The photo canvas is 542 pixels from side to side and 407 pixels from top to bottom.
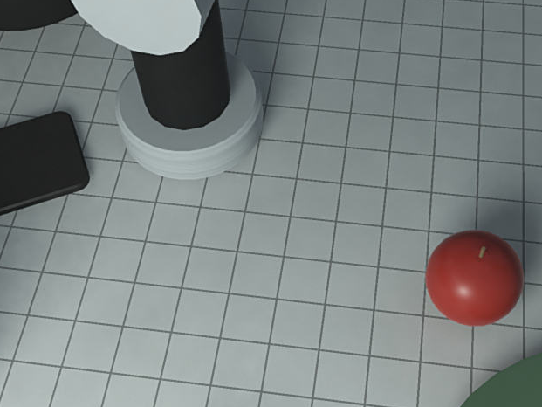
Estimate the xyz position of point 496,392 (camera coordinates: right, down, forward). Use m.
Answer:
(0.142, 0.119, 0.545)

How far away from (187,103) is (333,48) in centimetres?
16.6

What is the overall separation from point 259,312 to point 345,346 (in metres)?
0.064

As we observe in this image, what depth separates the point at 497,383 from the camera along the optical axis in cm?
54.7

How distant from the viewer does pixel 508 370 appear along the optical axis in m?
0.551

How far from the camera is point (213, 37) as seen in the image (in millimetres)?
589

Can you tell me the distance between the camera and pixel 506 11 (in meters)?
0.743

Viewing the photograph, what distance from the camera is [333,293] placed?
60.7cm

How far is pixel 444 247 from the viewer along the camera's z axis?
566 millimetres

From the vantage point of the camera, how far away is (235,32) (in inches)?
29.29

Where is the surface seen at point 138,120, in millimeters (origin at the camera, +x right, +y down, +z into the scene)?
(-99, -62, 653)

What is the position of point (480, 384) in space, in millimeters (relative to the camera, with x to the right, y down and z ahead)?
(137, 118, 567)

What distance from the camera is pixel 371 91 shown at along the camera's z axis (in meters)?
0.703

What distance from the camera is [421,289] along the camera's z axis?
606mm

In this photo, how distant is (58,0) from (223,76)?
0.200 meters

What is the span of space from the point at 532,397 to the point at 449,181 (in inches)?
7.01
